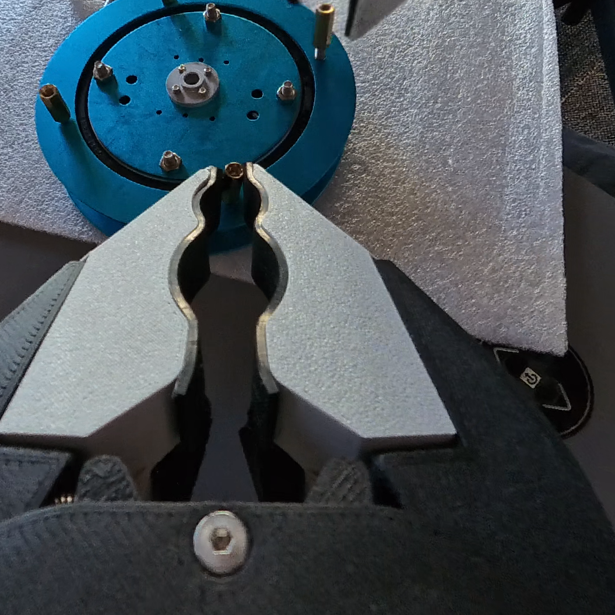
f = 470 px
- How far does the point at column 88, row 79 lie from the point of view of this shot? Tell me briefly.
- Depth: 15.9 cm.
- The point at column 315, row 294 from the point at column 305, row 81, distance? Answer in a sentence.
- The distance is about 11.5 cm.
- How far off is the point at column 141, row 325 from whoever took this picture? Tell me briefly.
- Looks like 8.0 cm.
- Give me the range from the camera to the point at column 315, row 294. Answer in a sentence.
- The point at column 315, row 294 sits about 9.0 cm away.
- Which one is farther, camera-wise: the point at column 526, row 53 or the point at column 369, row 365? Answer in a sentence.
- The more distant is the point at column 526, row 53.
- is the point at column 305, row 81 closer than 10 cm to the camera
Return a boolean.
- false
